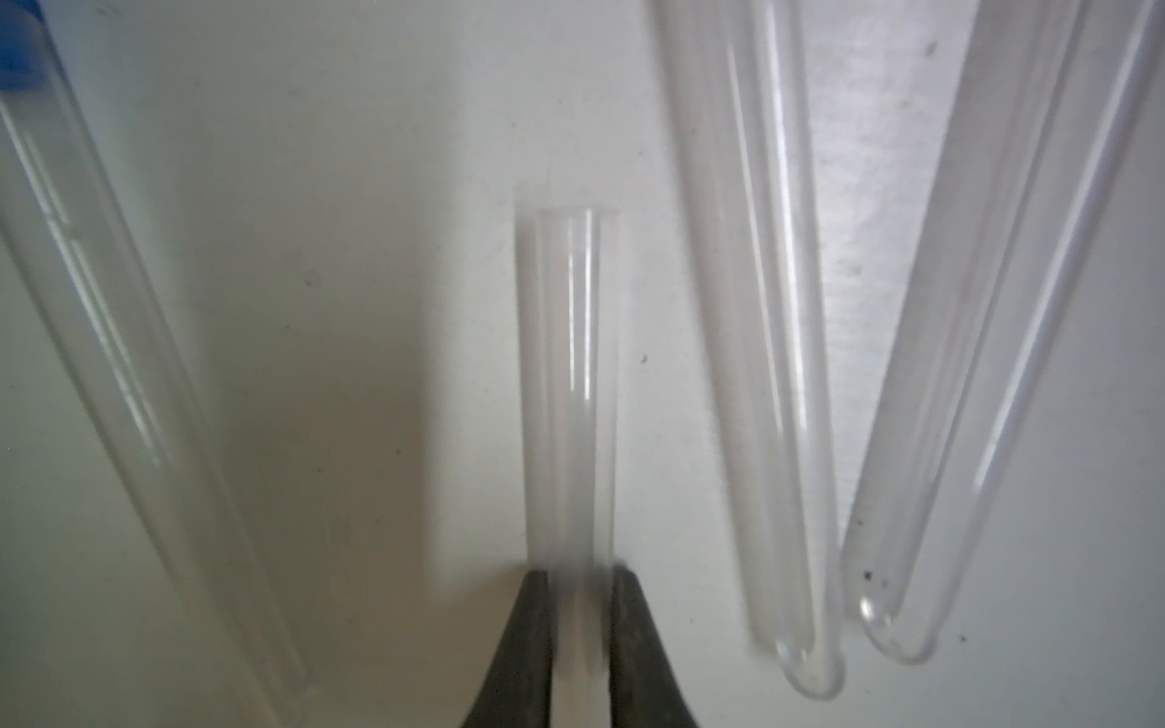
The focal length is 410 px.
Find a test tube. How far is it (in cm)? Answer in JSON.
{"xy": [952, 407], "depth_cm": 8.1}
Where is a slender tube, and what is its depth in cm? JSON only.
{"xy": [730, 41], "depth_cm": 6.8}
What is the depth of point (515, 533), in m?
0.093
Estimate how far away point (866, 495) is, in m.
0.086
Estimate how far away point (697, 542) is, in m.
0.091
